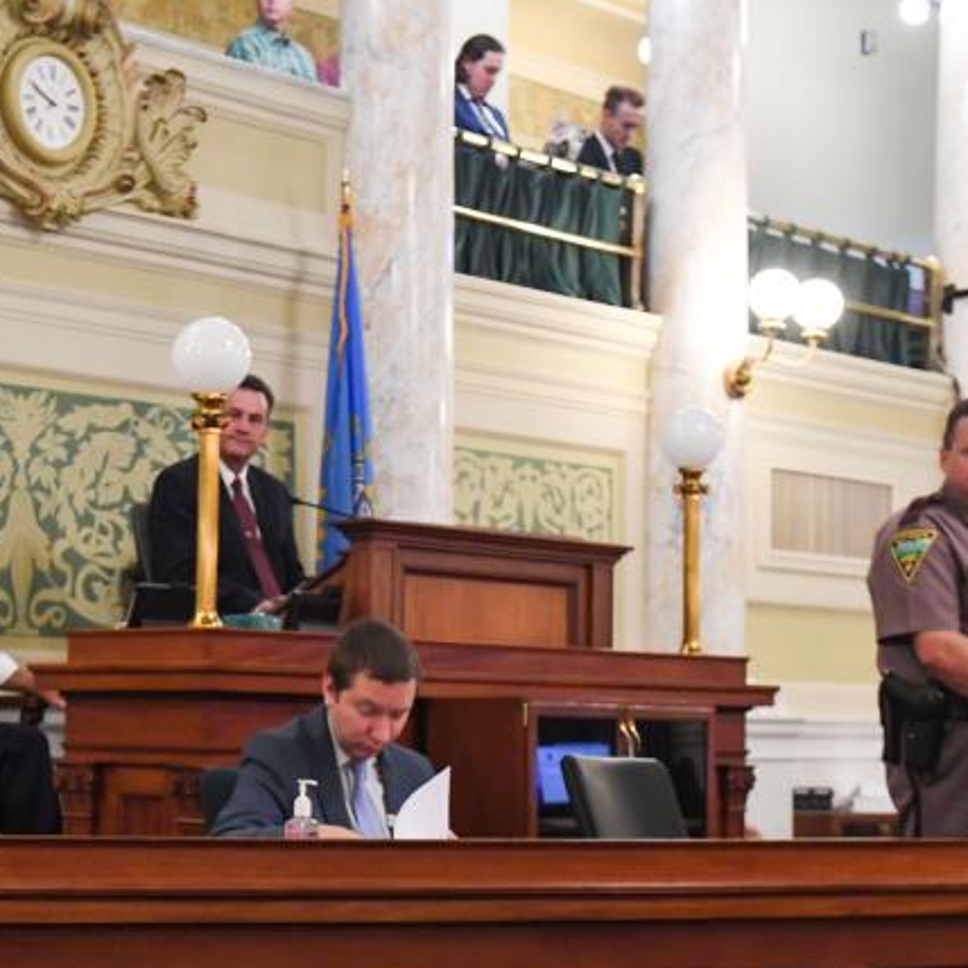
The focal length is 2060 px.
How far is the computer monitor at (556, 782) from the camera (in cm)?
601.6
